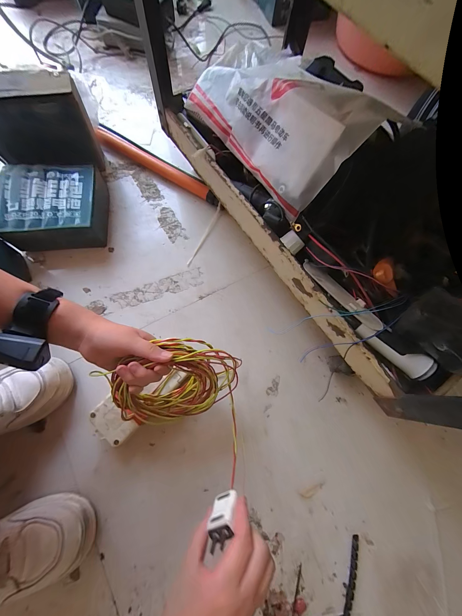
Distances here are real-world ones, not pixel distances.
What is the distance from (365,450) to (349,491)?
7.3cm

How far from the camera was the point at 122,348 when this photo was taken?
12.09 inches

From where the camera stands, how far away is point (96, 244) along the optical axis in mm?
518

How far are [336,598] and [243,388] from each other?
0.328 metres

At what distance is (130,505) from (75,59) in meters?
1.115

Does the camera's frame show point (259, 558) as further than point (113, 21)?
No

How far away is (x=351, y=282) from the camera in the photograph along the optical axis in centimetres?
35.0

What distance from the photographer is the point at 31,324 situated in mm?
286

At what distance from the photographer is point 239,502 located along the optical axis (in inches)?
11.03

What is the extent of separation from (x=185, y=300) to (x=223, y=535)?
368mm

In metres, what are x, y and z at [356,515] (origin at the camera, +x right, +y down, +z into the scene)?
(0.208, 0.344, 0.398)

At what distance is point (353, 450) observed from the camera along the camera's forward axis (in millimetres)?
428

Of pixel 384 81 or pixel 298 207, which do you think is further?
pixel 384 81

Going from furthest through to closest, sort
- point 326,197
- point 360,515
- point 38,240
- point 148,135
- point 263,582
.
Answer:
point 148,135
point 38,240
point 360,515
point 326,197
point 263,582

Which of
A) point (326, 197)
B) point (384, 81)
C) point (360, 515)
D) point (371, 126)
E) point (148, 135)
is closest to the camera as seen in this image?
point (371, 126)

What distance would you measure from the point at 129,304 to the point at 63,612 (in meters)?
0.472

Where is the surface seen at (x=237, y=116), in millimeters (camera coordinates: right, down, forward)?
(11, -317, 397)

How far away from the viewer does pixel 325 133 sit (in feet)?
1.001

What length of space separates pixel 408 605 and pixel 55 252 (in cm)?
87.3

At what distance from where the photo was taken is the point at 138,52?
2.400 ft

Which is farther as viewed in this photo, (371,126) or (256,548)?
(371,126)

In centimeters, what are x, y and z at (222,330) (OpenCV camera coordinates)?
(-1.8, 4.7, 49.3)

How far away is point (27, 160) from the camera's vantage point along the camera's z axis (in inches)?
19.06
